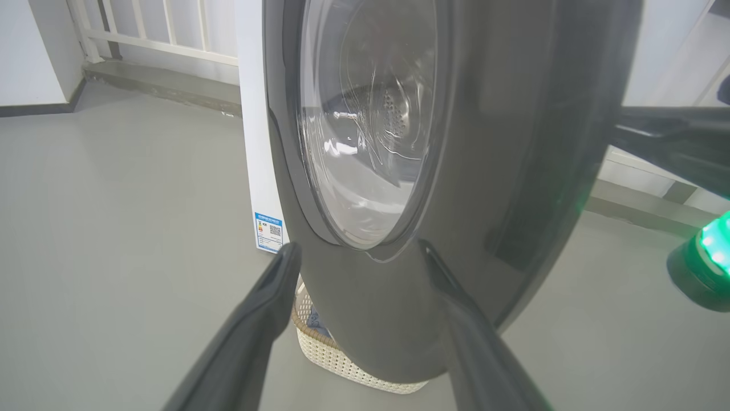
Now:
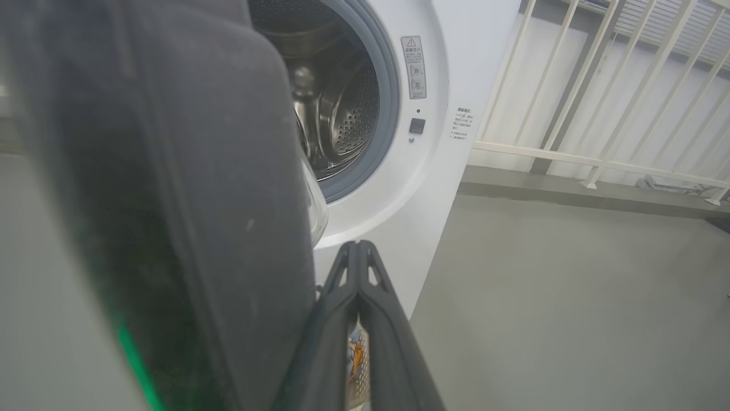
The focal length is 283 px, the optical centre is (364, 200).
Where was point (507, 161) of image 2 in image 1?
[637, 180]
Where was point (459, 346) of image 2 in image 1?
[537, 358]
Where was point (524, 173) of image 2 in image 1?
[655, 197]
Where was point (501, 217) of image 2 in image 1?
[614, 241]
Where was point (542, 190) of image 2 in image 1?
[674, 221]
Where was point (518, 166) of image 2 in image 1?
[649, 188]
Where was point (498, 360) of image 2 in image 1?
[579, 385]
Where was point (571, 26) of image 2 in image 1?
out of view
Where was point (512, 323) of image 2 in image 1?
[604, 354]
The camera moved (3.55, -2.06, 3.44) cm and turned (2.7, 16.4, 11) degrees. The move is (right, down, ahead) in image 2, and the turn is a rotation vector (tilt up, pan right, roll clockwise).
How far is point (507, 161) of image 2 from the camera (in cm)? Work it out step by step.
In image 1: (637, 180)
Lens distortion: too large to triangulate
Estimated depth ≈ 146.9 cm
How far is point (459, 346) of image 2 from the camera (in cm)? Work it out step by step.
In image 1: (537, 358)
Lens distortion: small
With the camera's turn undone = (537, 358) rotated by (-2.7, -16.4, -11) degrees = (467, 329)
Disparity in y = 329 - 346 = -17 px
Pixels from centre = 329 - 200 = 129 px
Depth = (focal length × move down - pixels from centre × move ahead) / disparity = (283 × (-2.06) - 129 × 3.44) / (-17) = (-582.98 - 443.76) / (-17) = -1026.74 / (-17) = 60.4 cm
